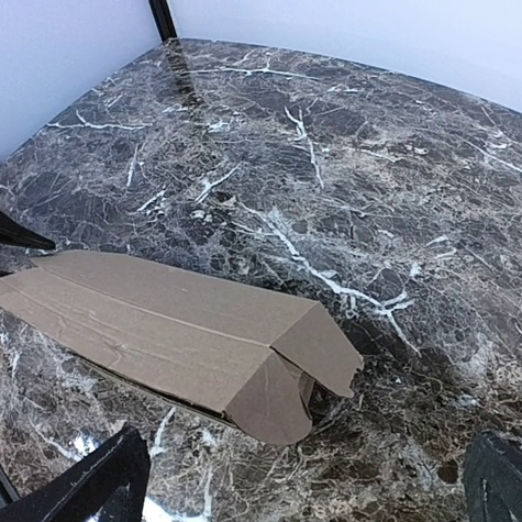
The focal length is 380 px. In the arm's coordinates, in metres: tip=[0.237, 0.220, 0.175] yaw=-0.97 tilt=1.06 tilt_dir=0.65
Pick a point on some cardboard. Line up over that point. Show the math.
Cardboard: at (240, 352)
Where the gripper would land: (327, 480)
Offset right in the image ≈ -0.032 m
Offset up in the image ≈ 0.046 m
Image right, in the arm's axes = (cos(yaw), sin(yaw)) = (cos(-0.97), sin(-0.97)) = (0.565, -0.825)
Image up, in the arm's axes = (-sin(yaw), cos(yaw)) = (0.825, 0.565)
Move = offset right · image right + offset up · image up = -0.032 · (0.565, -0.825) + 0.046 · (0.825, 0.565) = (0.020, 0.052) m
New position = tip + move = (0.237, 0.220) + (0.020, 0.052) = (0.257, 0.272) m
Length of the move = √(0.020² + 0.052²) = 0.056 m
Lined up before the move (within 0.02 m)? 0.056 ≥ 0.02, so no
